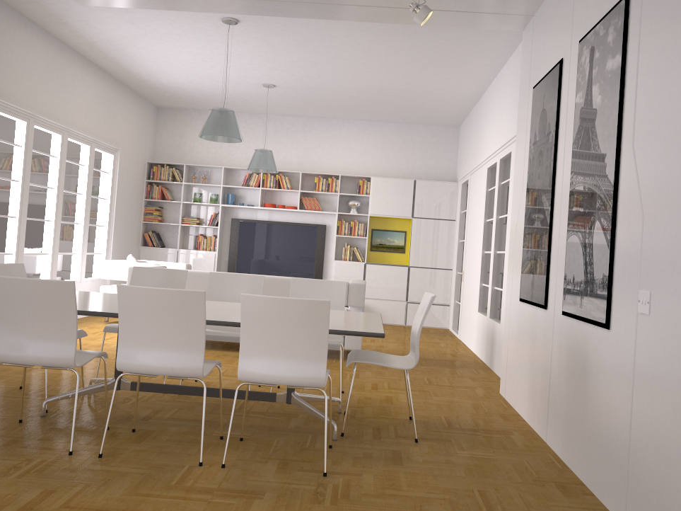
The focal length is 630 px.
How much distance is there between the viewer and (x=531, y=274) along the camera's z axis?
4.81 metres

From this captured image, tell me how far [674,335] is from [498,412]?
2.58 m

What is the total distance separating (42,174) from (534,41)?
5.78m

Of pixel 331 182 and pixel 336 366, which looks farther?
pixel 331 182

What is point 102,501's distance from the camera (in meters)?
2.84

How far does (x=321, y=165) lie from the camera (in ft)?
36.2

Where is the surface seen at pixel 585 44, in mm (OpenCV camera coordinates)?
(1529, -1315, 3848)

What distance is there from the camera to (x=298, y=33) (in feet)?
22.1

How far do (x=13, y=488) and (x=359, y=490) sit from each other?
5.29 ft

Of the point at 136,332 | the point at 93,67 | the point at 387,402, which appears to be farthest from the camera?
the point at 93,67

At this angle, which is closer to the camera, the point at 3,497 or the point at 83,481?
the point at 3,497

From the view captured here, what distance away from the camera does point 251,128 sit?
1108 centimetres

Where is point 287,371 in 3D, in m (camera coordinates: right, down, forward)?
(-0.28, 0.61, 3.34)

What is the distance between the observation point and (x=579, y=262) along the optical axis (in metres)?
3.72

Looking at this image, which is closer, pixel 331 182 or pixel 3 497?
pixel 3 497

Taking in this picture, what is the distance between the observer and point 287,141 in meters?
11.1

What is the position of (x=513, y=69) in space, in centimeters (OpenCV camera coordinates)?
(190, -204, 681)

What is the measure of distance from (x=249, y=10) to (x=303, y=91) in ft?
11.7

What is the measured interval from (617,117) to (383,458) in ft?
7.53

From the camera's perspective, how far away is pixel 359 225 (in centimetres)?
1067

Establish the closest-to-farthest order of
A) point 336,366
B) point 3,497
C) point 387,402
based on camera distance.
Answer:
point 3,497
point 387,402
point 336,366

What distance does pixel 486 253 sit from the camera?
7.91 m

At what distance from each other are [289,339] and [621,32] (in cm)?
240
